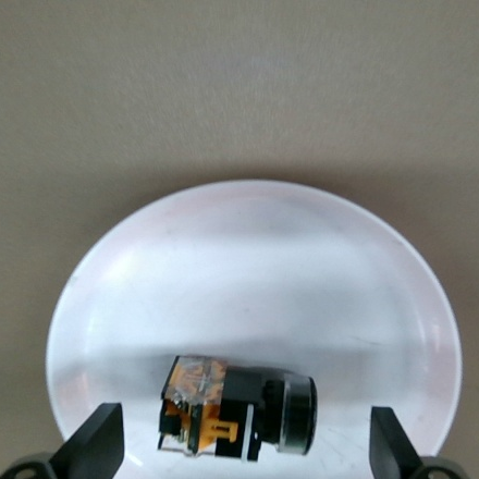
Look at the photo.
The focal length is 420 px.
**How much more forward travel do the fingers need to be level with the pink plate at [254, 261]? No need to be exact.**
3 cm or so.

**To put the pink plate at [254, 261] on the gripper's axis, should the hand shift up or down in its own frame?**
The gripper should go up.

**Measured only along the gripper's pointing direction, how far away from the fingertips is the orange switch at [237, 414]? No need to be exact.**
About 1 cm along the axis.

